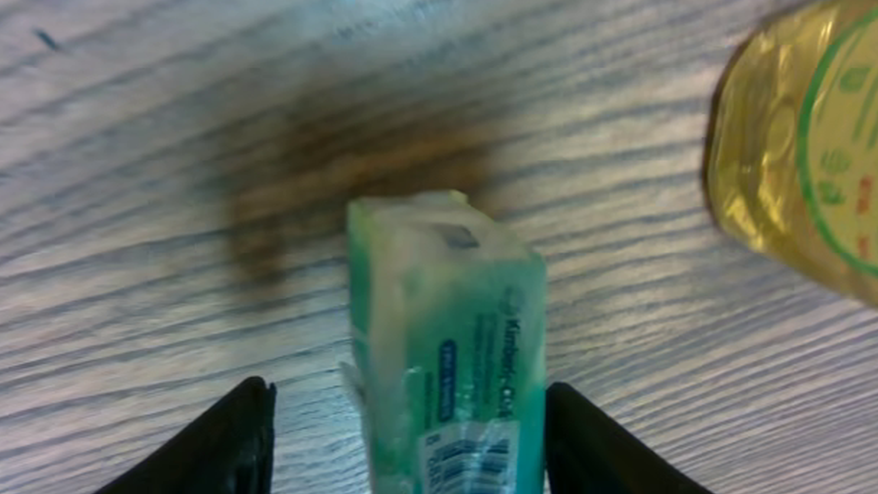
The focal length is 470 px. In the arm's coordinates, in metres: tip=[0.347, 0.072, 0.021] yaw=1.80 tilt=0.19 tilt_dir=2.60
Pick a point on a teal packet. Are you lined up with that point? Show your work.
Teal packet: at (448, 278)
Spot straight below the gripper: (406, 338)
Error right in the image ≈ 0.000 m
Error up in the image ≈ 0.037 m
Image right, in the arm's axes = (cos(yaw), sin(yaw)) = (cos(1.80), sin(1.80)) = (-0.227, 0.974)
Image up, in the arm's axes = (-sin(yaw), cos(yaw)) = (-0.974, -0.227)
Move = error right · image right + error up · image up = 0.000 · (-0.227, 0.974) + 0.037 · (-0.974, -0.227) = (-0.036, -0.008) m
Goal = tip + move = (0.347, 0.072) + (-0.036, -0.008) = (0.311, 0.064) m
Distance to move = √((-0.036)² + (-0.008)²) = 0.037 m
Lined up (within 0.02 m)? 0.037 ≥ 0.02, so no
